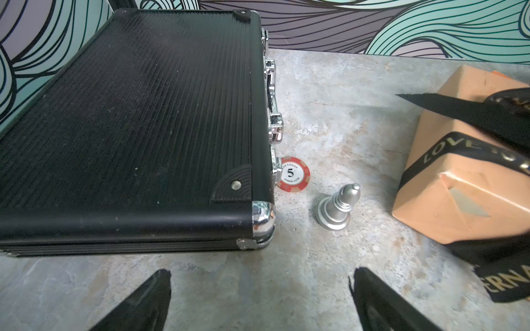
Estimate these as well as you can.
Q: In which direction and by how much should the end effector translate sideways to align with the tan box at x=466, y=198?
A: 13.5 centimeters right
Q: how far ahead of the gripper tips is the tan box along its axis
A: 3.8 centimeters
Q: vertical gripper-frame offset to the tan box?
A: 1.7 centimeters up
